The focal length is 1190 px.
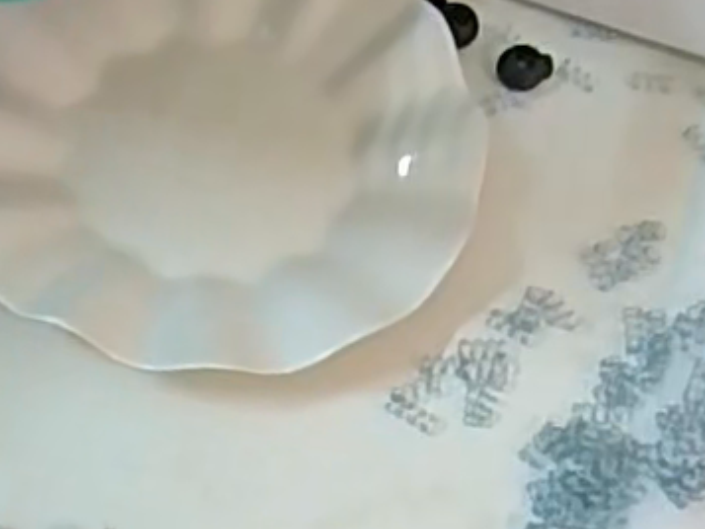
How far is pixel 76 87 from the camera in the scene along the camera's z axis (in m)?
0.422

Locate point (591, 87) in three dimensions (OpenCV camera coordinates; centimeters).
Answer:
(9.1, -6.8, 47.2)

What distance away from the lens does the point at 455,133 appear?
42.8 centimetres

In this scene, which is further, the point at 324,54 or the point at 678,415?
the point at 324,54

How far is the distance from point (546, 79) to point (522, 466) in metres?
0.158

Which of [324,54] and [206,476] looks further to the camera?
[324,54]

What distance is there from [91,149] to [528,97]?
167 mm

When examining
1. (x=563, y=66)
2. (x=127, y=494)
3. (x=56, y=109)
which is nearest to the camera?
(x=127, y=494)

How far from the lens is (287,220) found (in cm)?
41.8

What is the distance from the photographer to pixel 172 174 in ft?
1.376

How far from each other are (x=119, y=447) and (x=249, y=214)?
0.097m

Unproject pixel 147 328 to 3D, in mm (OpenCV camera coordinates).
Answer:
(-65, 20, 374)

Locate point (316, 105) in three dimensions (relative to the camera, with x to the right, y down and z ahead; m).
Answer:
(-0.013, -0.059, 0.440)

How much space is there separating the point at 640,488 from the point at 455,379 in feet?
0.215

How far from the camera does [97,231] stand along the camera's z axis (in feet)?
1.304

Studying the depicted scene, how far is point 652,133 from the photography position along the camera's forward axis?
1.531 feet

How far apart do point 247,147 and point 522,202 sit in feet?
0.331

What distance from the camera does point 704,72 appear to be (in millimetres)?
483

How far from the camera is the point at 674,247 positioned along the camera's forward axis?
0.438 m

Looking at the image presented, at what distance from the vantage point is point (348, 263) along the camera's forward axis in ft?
1.332

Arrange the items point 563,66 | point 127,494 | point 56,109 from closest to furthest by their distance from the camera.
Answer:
point 127,494
point 56,109
point 563,66

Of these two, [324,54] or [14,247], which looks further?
[324,54]

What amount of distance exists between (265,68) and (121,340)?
13.0 cm
